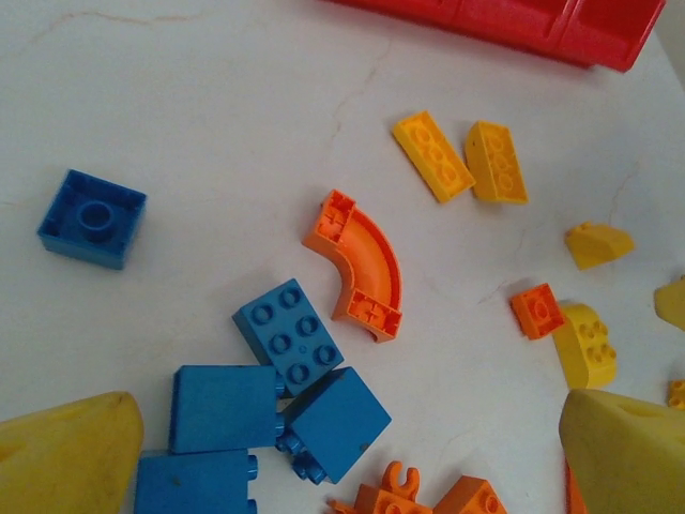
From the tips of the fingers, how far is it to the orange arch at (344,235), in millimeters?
The orange arch at (344,235) is located 150 millimeters from the end effector's fingertips.

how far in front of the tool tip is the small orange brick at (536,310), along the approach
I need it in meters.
To be level with the small orange brick at (536,310), the gripper must still advance 0.174 meters.

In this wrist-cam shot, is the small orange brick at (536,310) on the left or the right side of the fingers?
The lateral correction needed for the small orange brick at (536,310) is to the right.

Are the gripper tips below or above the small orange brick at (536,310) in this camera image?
In the camera image, the gripper tips are below the small orange brick at (536,310).

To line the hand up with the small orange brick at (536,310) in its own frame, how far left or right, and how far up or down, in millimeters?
Aligning the claw with the small orange brick at (536,310) in the end effector's frame takes 129 millimeters to the right and 85 millimeters down.

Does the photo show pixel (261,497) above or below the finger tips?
Pixel (261,497) appears below the finger tips in the photo.

